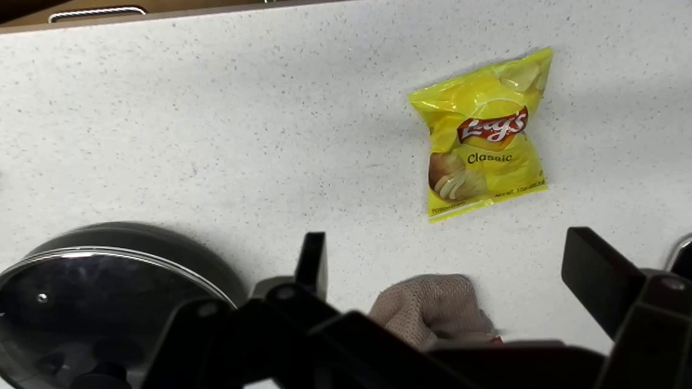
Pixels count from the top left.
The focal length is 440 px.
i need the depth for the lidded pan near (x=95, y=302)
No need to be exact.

I'd estimate 450 mm.

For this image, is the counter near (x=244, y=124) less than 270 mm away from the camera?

No

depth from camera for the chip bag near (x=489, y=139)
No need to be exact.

Looks like 395 mm.

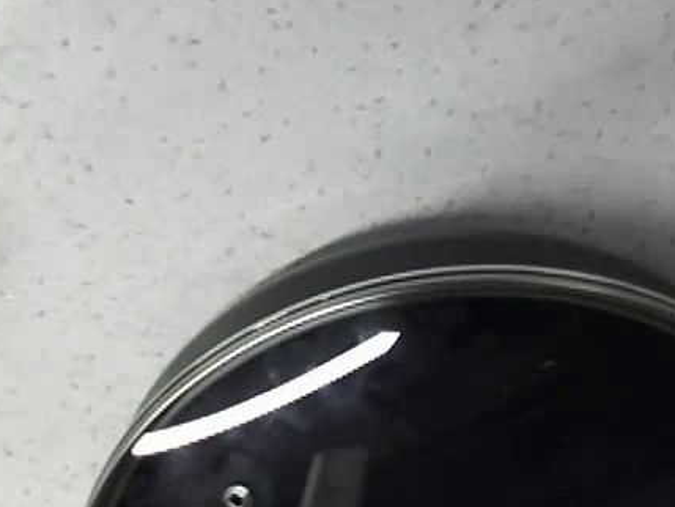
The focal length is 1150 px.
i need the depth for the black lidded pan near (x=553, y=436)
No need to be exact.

I'd estimate 436 mm.

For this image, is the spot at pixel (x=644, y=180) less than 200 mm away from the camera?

No

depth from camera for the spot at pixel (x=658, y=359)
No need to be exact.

Looks like 411 mm.

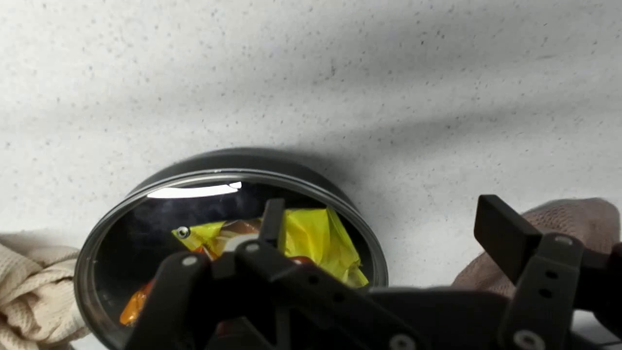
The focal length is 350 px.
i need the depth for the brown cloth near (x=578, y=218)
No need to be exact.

I'd estimate 350 mm.

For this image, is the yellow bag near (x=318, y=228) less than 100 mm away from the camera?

No

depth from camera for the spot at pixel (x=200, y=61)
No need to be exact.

Looks like 278 mm.

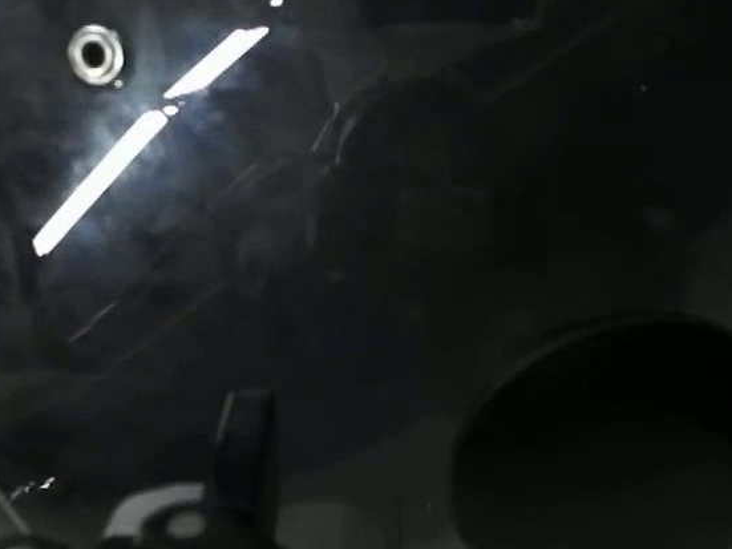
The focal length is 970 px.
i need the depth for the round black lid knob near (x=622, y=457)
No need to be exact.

I'd estimate 157 mm.

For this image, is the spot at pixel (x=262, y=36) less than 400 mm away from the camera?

Yes

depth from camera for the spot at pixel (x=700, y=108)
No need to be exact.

Looks like 254 mm.

